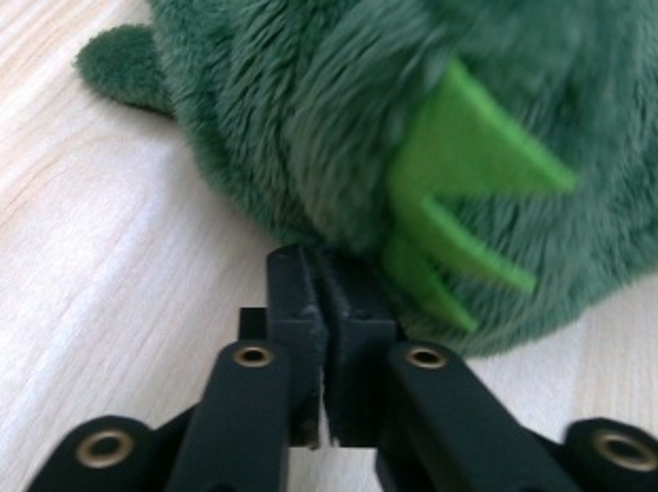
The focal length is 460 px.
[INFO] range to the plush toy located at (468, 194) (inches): 3.1
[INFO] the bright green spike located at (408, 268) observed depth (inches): 3.2
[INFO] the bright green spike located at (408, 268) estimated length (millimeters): 22
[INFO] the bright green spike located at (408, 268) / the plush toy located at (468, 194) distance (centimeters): 1.6
